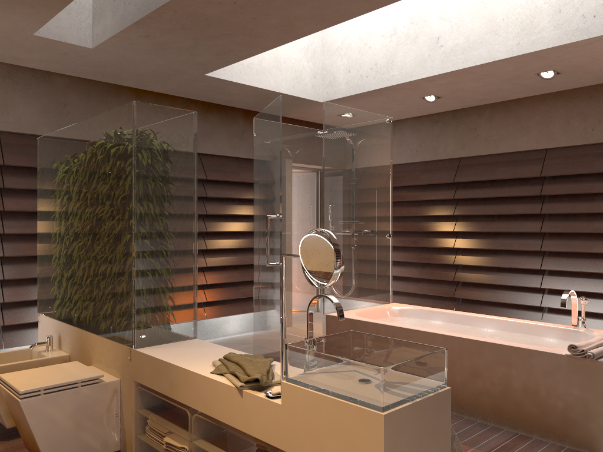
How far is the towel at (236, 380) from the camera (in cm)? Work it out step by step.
Opposite edges: (212, 364), (280, 380)
Physical size ≈ 28.3 cm
Apparent size = √((280 − 212)² + (380 − 364)²) = 70 px
Focal length ≈ 520 px
Depth = focal length × physical size / apparent size = 520 × 28.3 / 70 = 210.2 cm
